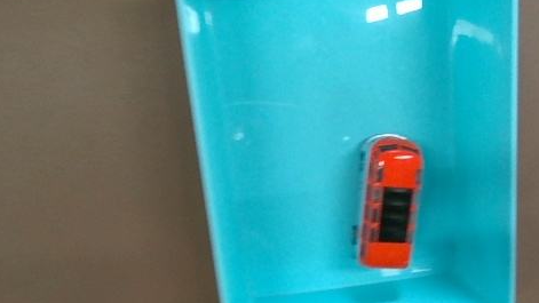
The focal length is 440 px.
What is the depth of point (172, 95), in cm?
39.2
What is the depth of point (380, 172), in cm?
38.3
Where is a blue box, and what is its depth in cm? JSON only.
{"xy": [327, 40], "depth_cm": 40.2}
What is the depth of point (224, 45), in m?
0.390
